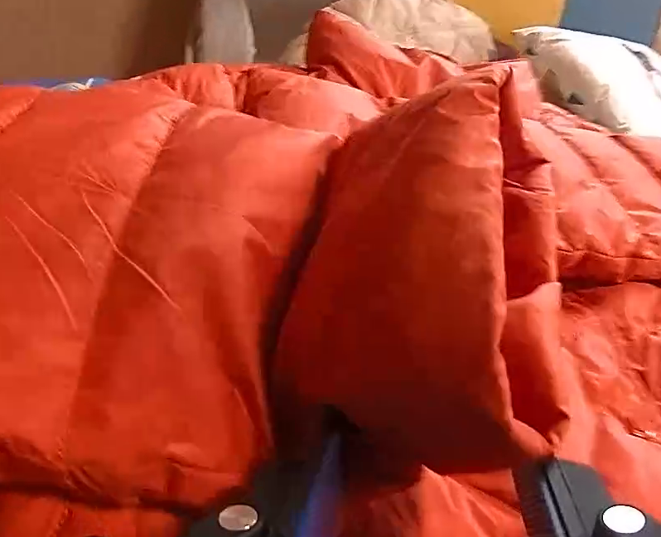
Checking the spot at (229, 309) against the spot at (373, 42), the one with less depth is the spot at (229, 309).
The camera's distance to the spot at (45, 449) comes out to 10.5 cm.
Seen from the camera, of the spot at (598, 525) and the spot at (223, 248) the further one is the spot at (223, 248).
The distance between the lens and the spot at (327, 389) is 11.5 cm.
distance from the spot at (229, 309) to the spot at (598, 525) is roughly 9.4 cm
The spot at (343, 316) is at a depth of 11.4 cm.
